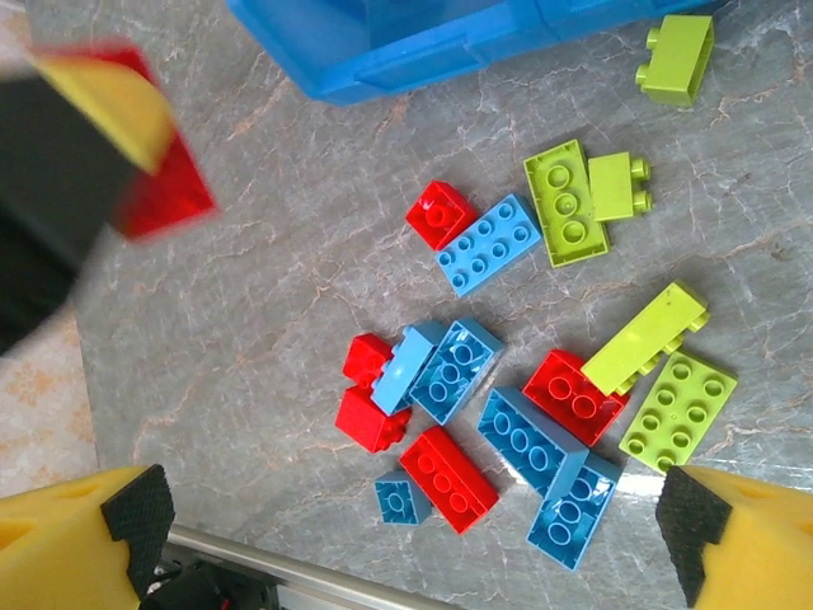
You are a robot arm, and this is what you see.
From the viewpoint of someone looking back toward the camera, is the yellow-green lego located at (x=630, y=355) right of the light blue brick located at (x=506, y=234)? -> no
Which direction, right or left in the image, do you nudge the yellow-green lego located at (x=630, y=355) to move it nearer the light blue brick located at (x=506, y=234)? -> left
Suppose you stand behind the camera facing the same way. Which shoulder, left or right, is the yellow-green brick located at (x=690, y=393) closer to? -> right
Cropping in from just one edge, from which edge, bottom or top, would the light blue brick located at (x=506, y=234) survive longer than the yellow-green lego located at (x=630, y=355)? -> bottom
